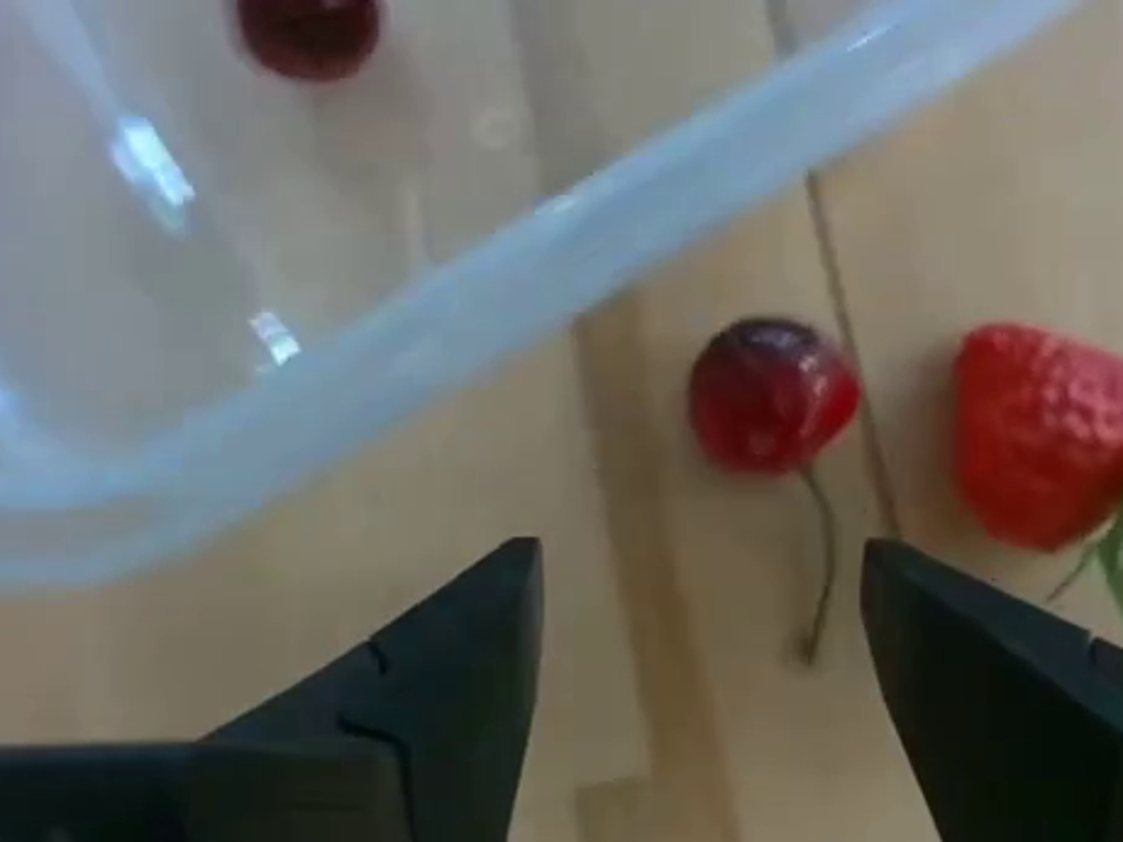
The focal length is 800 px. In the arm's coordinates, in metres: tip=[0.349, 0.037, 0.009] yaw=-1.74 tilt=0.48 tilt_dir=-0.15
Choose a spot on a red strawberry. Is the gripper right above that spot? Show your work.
Red strawberry: pixel (1065, 440)
Where the gripper would land: (715, 570)
Offset right in the image ≈ 0.051 m
Offset up in the image ≈ 0.020 m
Image right, in the arm's axes = (cos(yaw), sin(yaw)) = (cos(-1.74), sin(-1.74)) = (-0.168, -0.986)
Image up, in the arm's axes = (-sin(yaw), cos(yaw)) = (0.986, -0.168)
Move = offset right · image right + offset up · image up = 0.051 · (-0.168, -0.986) + 0.020 · (0.986, -0.168) = (0.011, -0.054) m
New position = tip + move = (0.349, 0.037) + (0.011, -0.054) = (0.360, -0.017) m
Length of the move = √(0.011² + (-0.054)²) = 0.055 m
Lined up (within 0.02 m)? 0.055 ≥ 0.02, so no
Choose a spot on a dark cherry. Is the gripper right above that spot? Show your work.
Dark cherry: pixel (772, 396)
Where the gripper would land: (715, 570)
Offset right in the image ≈ 0.008 m
Offset up in the image ≈ 0.027 m
Image right, in the arm's axes = (cos(yaw), sin(yaw)) = (cos(-1.74), sin(-1.74)) = (-0.168, -0.986)
Image up, in the arm's axes = (-sin(yaw), cos(yaw)) = (0.986, -0.168)
Move = offset right · image right + offset up · image up = 0.008 · (-0.168, -0.986) + 0.027 · (0.986, -0.168) = (0.025, -0.012) m
New position = tip + move = (0.349, 0.037) + (0.025, -0.012) = (0.374, 0.025) m
Length of the move = √(0.025² + (-0.012)²) = 0.028 m
Lined up (within 0.02 m)? 0.028 ≥ 0.02, so no
